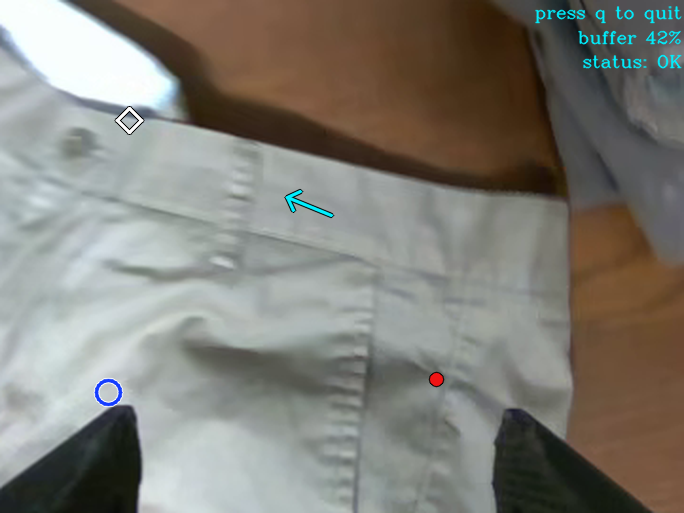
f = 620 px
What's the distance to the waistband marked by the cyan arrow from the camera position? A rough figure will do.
28 centimetres
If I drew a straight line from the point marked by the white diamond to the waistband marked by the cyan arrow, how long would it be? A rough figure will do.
9 centimetres
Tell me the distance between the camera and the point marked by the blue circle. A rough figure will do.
28 centimetres
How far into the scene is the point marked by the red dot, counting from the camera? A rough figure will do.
26 centimetres
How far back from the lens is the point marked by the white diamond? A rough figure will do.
29 centimetres
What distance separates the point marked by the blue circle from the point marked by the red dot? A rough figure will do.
15 centimetres
